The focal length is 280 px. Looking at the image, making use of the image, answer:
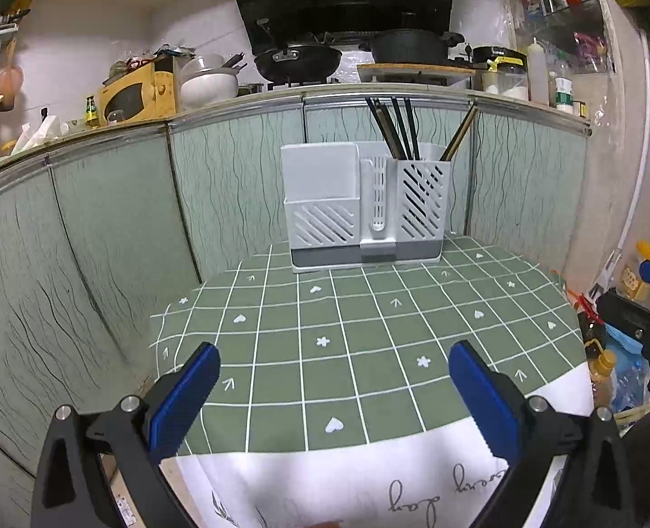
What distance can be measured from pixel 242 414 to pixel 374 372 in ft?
0.422

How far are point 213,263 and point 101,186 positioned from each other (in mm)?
497

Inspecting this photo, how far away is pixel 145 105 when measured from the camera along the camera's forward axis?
0.813 m

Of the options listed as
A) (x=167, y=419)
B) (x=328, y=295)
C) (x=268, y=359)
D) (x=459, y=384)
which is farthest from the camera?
(x=328, y=295)

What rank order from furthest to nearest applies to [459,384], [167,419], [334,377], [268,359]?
1. [268,359]
2. [334,377]
3. [459,384]
4. [167,419]

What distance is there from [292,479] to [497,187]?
79.7cm

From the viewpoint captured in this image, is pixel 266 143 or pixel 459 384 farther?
pixel 266 143

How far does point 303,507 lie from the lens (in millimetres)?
138

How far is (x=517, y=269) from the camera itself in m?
0.388

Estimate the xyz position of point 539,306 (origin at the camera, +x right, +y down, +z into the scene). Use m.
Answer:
(0.299, 0.058, 0.301)

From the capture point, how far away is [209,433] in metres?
0.193

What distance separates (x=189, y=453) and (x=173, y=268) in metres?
0.769

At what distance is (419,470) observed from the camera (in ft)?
0.513

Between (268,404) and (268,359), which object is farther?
(268,359)

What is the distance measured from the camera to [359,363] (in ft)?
0.854

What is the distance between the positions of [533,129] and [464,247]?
1.565 ft

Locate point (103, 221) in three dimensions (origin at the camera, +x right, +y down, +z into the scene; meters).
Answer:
(-0.549, -0.107, 0.521)

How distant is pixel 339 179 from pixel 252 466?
0.351m

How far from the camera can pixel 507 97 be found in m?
0.533

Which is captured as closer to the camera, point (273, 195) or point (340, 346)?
point (340, 346)

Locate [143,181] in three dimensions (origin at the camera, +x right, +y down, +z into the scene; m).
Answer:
(-0.527, -0.242, 0.656)

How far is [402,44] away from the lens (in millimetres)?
690

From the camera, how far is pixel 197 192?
0.808 m
